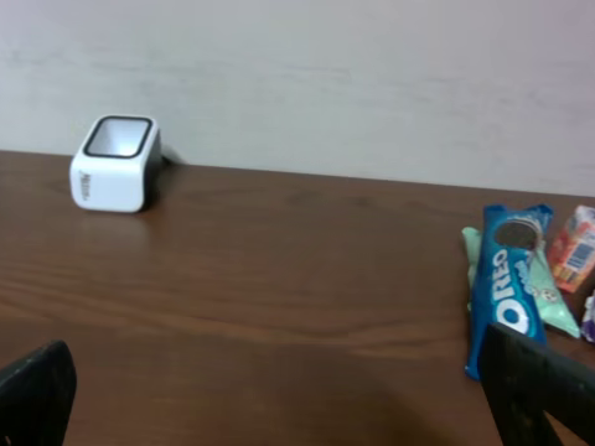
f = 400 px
Give the horizontal offset in the image from the fingertips to the blue Oreo pack. Answer in a sentence.
=> That's 18.8 cm right.
Relative to the hand, does the orange carton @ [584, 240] fall on the left or right? Tell me briefly.
=> Should be right.
If the end effector travels 40 cm straight along where it's pointed, does it stop short of the blue Oreo pack?
=> no
Do I correct left or right to get aligned with the pale green packet? Tell me briefly.
=> Right for the pale green packet.
Please estimate how far the orange carton lies ahead of the gripper tips along its pointing axis. Tell me briefly.
=> 26.6 cm more.
How far is the pale green packet beyond where the jaws currently end, along the gripper axis? Tell me briefly.
=> Something like 20.7 cm.
